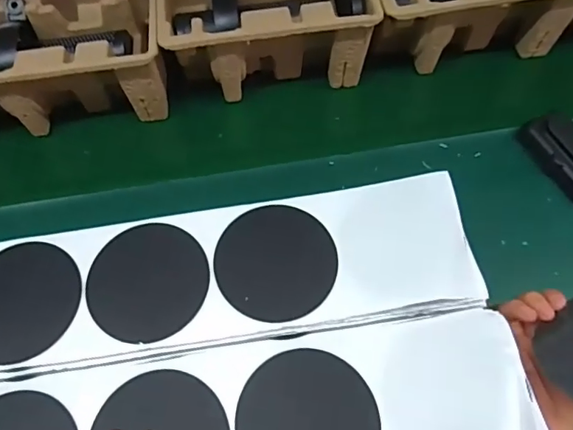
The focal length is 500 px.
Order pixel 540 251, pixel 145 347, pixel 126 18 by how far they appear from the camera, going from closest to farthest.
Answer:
pixel 145 347
pixel 540 251
pixel 126 18

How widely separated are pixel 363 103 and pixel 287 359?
36.1 cm

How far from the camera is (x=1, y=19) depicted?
0.530m

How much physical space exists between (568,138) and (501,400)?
0.948 ft

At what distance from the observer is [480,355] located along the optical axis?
371 millimetres

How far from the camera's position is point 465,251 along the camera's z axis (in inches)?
15.58

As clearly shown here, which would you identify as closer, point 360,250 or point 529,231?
point 360,250

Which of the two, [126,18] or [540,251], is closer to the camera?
[540,251]

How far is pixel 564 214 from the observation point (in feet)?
1.621

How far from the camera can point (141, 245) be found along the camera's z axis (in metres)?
0.396

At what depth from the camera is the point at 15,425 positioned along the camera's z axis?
34.4 cm

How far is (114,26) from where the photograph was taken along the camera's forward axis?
539 millimetres

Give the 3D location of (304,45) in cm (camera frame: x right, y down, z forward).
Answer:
(2.0, -19.1, 54.9)

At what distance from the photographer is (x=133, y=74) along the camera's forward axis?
1.628ft

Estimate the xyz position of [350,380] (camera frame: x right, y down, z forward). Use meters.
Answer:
(0.044, 0.115, 0.356)

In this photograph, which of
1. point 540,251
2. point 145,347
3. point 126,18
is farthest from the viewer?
point 126,18

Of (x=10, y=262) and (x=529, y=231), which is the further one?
(x=529, y=231)

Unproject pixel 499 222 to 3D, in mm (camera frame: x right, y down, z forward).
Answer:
(204, 6, 489)

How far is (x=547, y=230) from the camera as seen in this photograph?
489mm

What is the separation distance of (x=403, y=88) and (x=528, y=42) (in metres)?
0.147

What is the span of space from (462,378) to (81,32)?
0.507 m

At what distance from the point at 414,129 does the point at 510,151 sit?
178 mm

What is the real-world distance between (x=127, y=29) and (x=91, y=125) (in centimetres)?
11.7
